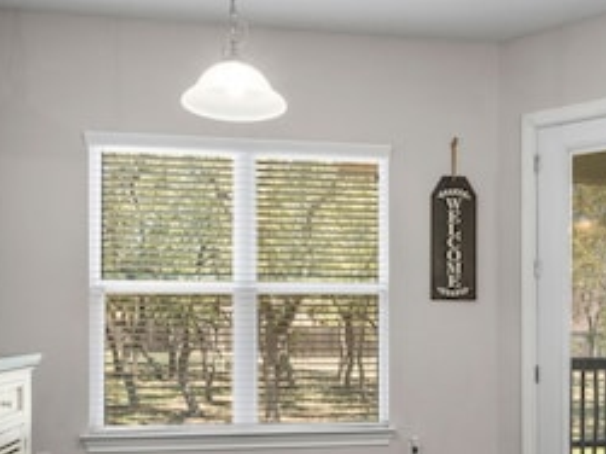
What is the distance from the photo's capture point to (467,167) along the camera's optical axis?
174 inches

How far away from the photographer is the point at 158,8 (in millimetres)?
4213

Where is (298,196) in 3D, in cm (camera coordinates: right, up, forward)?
(-1, 16, 431)

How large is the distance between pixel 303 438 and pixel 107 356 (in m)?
1.22

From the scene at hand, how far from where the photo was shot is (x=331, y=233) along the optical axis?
4310 mm

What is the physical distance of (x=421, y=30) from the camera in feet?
14.3

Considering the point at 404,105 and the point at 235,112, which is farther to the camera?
the point at 404,105

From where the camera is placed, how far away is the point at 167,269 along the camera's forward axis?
4.21m

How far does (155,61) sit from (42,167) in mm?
876

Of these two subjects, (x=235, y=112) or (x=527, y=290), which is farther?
(x=527, y=290)

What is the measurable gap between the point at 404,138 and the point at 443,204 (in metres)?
0.46

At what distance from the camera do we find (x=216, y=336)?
13.8 feet

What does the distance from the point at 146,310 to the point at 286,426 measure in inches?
41.4

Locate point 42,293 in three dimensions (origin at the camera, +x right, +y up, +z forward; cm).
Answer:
(-144, -39, 414)

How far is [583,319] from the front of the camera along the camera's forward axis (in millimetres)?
3941

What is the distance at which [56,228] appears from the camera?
13.7ft

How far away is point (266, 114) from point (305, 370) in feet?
6.47

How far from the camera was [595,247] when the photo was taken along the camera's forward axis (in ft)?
13.0

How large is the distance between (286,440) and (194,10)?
2477mm

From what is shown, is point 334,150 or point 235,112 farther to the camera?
point 334,150

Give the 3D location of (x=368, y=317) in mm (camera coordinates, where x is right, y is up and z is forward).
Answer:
(406, -558, 4285)
